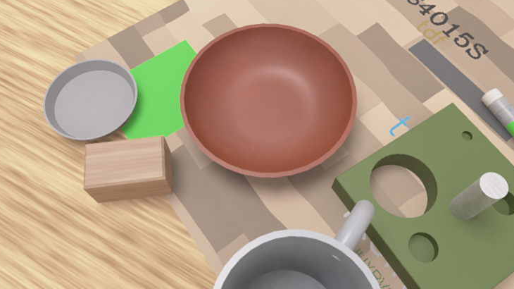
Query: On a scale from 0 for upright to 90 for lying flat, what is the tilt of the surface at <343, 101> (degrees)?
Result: 35 deg.
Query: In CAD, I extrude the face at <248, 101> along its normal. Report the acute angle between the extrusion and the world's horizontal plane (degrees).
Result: 90 deg.
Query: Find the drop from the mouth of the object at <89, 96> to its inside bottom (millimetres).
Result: 8 millimetres.
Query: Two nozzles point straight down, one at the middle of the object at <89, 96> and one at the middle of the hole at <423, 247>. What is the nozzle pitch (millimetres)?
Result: 240 millimetres.
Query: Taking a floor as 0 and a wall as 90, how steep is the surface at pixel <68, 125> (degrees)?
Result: 0 deg.
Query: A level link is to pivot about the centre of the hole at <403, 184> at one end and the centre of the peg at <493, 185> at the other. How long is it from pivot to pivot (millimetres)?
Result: 36 millimetres.
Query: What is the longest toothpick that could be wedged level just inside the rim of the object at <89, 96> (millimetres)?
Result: 64 millimetres.
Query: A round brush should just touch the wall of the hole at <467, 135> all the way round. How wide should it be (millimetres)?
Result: 7 millimetres.
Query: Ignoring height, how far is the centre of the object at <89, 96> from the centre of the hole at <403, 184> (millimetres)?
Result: 220 millimetres.
